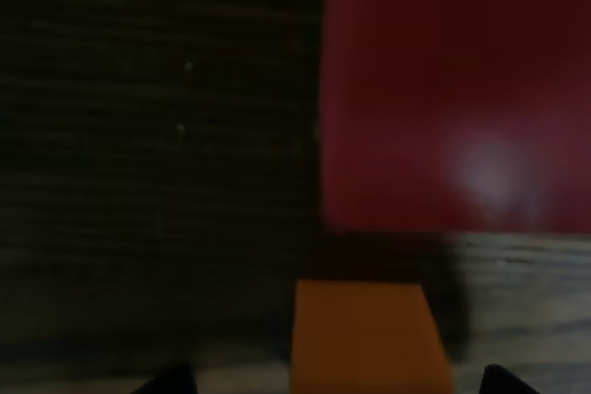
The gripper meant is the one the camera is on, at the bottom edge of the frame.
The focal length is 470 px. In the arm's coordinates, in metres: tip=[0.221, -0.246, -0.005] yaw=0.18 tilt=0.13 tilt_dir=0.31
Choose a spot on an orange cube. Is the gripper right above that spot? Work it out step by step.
Orange cube: pixel (369, 364)
Where the gripper would land: (334, 365)
Offset right in the image ≈ 0.005 m
Offset up in the image ≈ 0.021 m
Image right, in the arm's axes = (cos(yaw), sin(yaw)) = (cos(0.18), sin(0.18)) = (0.984, 0.179)
Image up, in the arm's axes = (-sin(yaw), cos(yaw)) = (-0.179, 0.984)
Move = offset right * image right + offset up * image up = 0.005 * (0.984, 0.179) + 0.021 * (-0.179, 0.984) = (0.001, 0.022) m
Goal = tip + move = (0.221, -0.246) + (0.001, 0.022) = (0.222, -0.224) m
Distance to move = sqrt(0.001^2 + 0.022^2) = 0.022 m
Lined up (within 0.02 m)? 0.022 >= 0.02, so no
